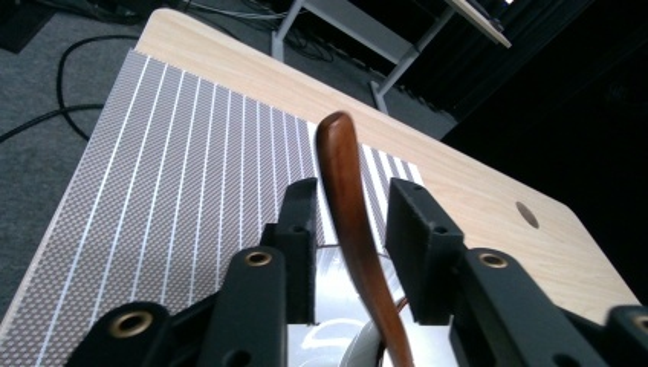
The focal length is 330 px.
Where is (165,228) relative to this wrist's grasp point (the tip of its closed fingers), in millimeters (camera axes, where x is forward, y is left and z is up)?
(65, 95, -17)

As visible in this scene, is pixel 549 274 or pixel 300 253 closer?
pixel 300 253

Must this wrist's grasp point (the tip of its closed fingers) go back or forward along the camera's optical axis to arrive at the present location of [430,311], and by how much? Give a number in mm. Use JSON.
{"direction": "back", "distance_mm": 34}

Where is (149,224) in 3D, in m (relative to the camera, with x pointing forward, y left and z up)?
(0.175, 0.093, -0.021)

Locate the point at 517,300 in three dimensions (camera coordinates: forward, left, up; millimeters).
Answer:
(56, -33, -20)

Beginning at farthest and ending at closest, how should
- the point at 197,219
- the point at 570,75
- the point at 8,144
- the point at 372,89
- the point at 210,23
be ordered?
the point at 372,89
the point at 210,23
the point at 570,75
the point at 8,144
the point at 197,219

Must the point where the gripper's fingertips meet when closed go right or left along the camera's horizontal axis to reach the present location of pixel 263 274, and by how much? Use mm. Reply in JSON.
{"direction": "left", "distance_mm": 21}

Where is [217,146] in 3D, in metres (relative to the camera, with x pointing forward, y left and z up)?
(0.236, 0.076, 0.027)

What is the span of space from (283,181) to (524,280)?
205mm

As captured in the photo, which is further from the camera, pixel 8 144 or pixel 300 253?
pixel 8 144

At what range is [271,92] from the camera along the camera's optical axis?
0.317 m

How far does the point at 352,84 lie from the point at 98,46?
4.639 feet

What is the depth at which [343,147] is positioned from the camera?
7.1 centimetres

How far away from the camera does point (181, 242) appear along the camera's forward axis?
179mm

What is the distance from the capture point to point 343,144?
7.1 centimetres

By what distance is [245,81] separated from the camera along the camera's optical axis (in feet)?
0.997

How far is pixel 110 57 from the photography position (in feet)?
3.733

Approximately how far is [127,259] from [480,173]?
1.579 feet

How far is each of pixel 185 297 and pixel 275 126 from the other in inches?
6.55

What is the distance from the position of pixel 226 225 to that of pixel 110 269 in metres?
0.065

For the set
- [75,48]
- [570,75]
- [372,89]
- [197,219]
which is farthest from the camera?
[372,89]

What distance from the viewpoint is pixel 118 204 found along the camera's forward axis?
0.172 m

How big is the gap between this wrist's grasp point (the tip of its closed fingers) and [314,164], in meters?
0.176

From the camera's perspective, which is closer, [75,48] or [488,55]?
[75,48]

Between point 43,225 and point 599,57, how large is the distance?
1982 millimetres

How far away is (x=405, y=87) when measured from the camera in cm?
264.8

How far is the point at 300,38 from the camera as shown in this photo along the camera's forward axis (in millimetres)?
2127
